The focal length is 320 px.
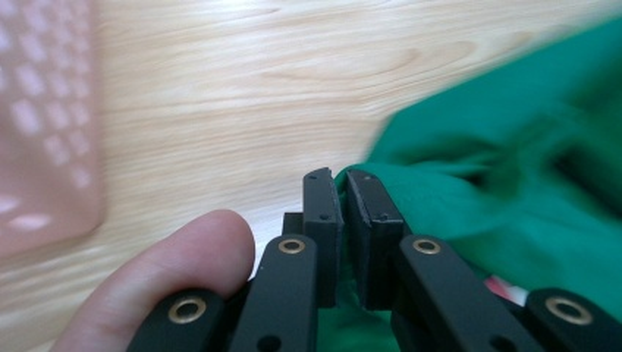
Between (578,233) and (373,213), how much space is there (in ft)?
0.290

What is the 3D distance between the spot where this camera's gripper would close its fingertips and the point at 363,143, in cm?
5.5

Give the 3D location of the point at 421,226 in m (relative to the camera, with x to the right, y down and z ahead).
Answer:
(0.038, 0.017, 0.107)

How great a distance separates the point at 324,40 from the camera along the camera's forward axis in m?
0.198

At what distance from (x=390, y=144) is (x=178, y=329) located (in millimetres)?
116

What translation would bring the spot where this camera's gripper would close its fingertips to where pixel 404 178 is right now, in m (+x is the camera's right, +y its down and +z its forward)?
(0.026, -0.006, 0.009)

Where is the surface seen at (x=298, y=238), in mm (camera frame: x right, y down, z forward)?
(-2, 14, 73)

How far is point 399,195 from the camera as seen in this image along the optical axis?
114 mm

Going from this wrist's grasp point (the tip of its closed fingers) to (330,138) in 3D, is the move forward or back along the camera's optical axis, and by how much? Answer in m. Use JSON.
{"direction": "forward", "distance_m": 0.047}

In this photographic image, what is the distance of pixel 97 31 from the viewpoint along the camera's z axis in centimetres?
18.3

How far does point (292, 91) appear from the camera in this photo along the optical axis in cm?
17.3

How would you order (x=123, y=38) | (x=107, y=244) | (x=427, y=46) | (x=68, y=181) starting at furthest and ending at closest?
1. (x=427, y=46)
2. (x=123, y=38)
3. (x=107, y=244)
4. (x=68, y=181)

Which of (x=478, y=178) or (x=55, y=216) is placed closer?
(x=55, y=216)

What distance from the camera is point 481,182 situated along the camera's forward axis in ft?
0.459

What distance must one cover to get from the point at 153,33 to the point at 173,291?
0.585ft

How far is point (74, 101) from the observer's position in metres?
0.124

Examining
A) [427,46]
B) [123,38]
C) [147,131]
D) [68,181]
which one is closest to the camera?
[68,181]

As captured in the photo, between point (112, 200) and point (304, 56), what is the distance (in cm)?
12.7

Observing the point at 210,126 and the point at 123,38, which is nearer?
the point at 210,126

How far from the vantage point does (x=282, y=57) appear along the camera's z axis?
0.611ft

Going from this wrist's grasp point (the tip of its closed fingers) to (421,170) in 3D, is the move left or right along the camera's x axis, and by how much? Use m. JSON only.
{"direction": "right", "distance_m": 0.036}

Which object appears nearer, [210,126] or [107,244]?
[107,244]

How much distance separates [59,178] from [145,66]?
9.6 cm

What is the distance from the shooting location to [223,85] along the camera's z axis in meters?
0.171

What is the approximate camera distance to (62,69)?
12.0 centimetres

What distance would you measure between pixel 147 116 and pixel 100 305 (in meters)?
0.121

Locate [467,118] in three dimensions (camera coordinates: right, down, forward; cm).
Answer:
(7.3, -2.6, 14.6)
